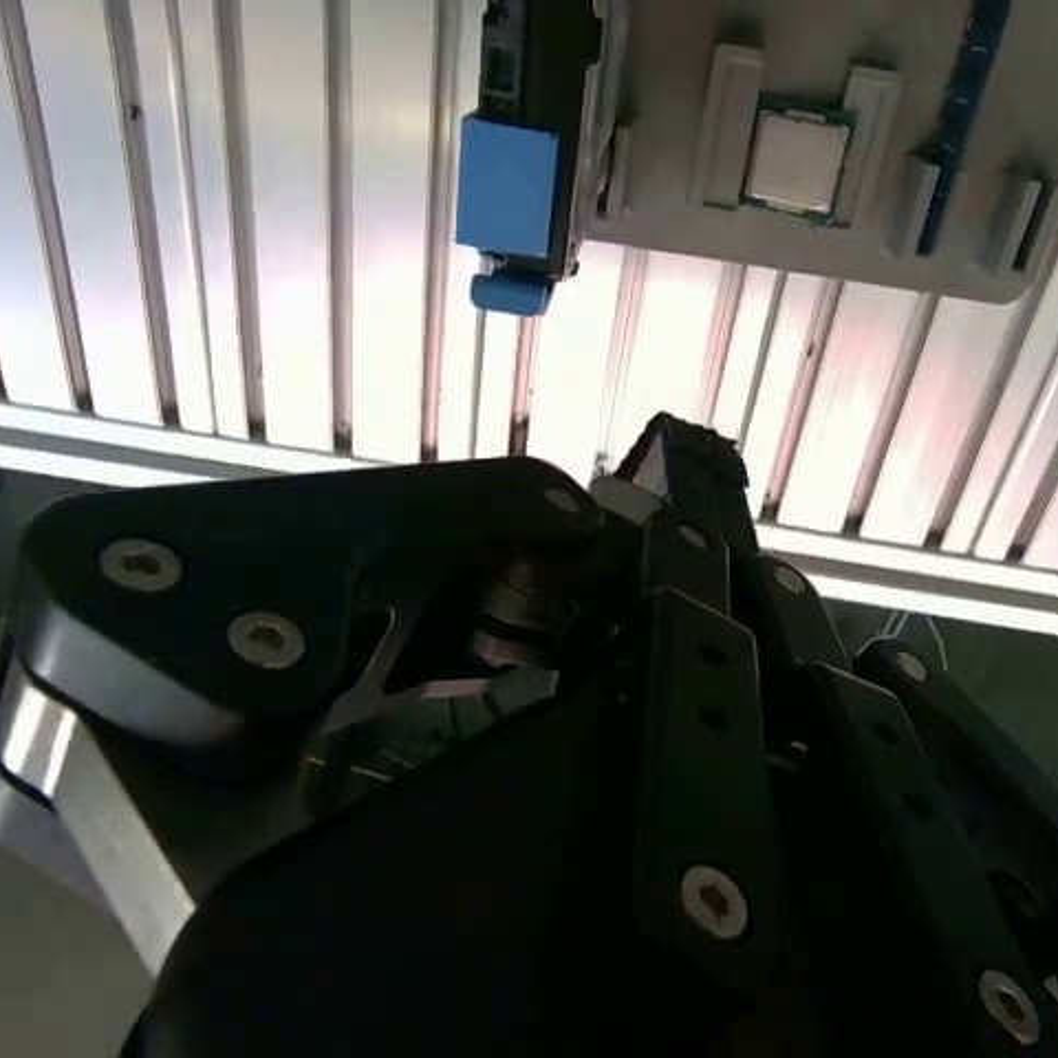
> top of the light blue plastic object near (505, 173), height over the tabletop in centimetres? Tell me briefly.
Its top is 16.2 cm up.
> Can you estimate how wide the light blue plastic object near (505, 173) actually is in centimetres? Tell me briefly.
2.0 cm
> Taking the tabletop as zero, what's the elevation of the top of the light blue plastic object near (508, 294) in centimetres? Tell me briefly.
Its top is 16.6 cm up.
